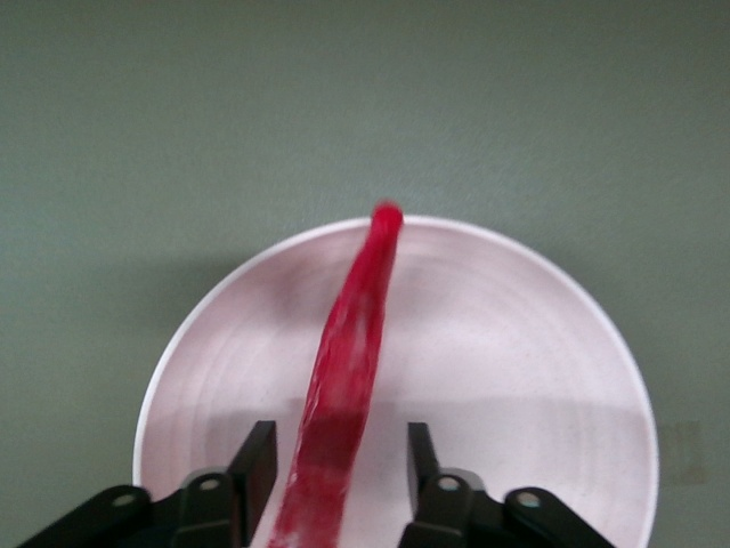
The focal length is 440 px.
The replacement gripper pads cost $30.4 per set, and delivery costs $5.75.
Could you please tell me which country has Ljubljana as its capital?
Slovenia.
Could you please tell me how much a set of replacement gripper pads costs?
$30.4 per set.
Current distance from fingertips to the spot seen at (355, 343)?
39 mm
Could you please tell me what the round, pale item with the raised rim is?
A plate.
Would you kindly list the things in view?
There is a pale pinkish plate, a long red object and a pair of black gripper jaws, with a grey-green surface behind.
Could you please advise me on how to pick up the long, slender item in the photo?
Grip it gently around its middle.
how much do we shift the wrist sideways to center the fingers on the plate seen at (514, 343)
Right: 70 mm
